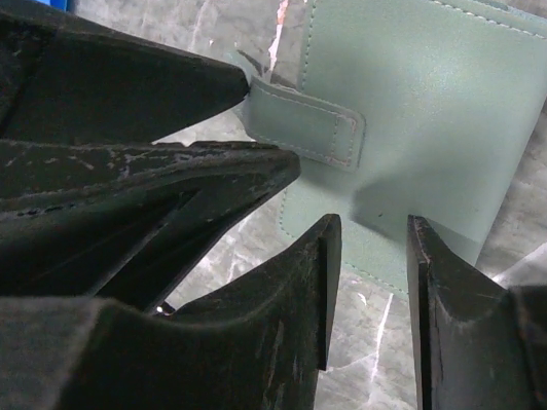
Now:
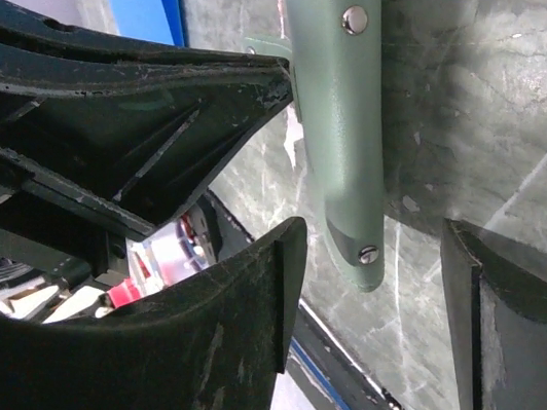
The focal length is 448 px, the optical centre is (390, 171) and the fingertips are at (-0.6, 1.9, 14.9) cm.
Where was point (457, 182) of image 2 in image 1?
[501, 216]
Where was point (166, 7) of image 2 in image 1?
out of view
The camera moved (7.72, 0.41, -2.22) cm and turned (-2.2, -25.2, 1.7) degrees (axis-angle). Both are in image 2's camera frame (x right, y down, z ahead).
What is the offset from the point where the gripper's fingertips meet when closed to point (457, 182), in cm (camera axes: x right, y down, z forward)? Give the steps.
Same point in image 1: (501, 216)
Lens distortion: small
Without the rotation = (501, 216) rotated by (2.2, 25.2, -1.7) degrees = (755, 200)
Disparity in x = 755 − 457 = 298 px
Pixels from centre = 755 − 390 = 365 px
Depth = (focal length × move right − pixels from centre × move ahead) ÷ disparity = (448 × 7.72 − 365 × (-2.22)) ÷ 298 = (3458.56 − (-810.3)) ÷ 298 = 4268.86 ÷ 298 = 14.3 cm
Right of the camera = (x − centre x) × depth ÷ focal length = (457 − 390) × 14.3 ÷ 448 = 2.1 cm
Down from the camera = (y − centre y) × depth ÷ focal length = (182 − 171) × 14.3 ÷ 448 = 0.4 cm
Offset = (right, down, depth) − fingertips = (2.1, 0.4, 14.3) − (-0.6, 1.9, 14.9) = (2.7, -1.5, -0.6) cm
Between the fingers? maybe
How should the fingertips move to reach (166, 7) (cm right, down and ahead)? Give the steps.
Same point in image 1: out of view, so can't triangulate
Depth ≈ 26.4 cm
Right of the camera ≈ -13.4 cm
Down from the camera ≈ -9.8 cm
Offset = (right, down, depth) − fingertips = (-13.4, -9.8, 26.4) − (-0.6, 1.9, 14.9) = (-12.8, -11.7, 11.5) cm
Between the fingers? no
